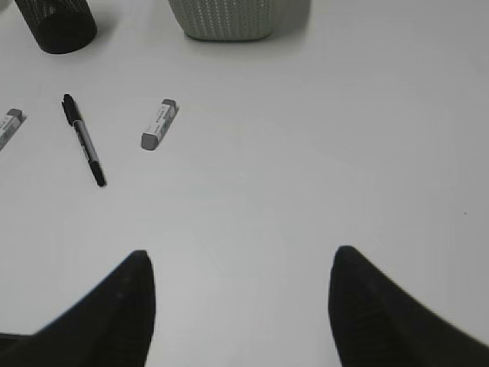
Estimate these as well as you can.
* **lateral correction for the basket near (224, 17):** Left.
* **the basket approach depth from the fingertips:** 16.9 in.
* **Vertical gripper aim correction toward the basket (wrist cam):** Up.
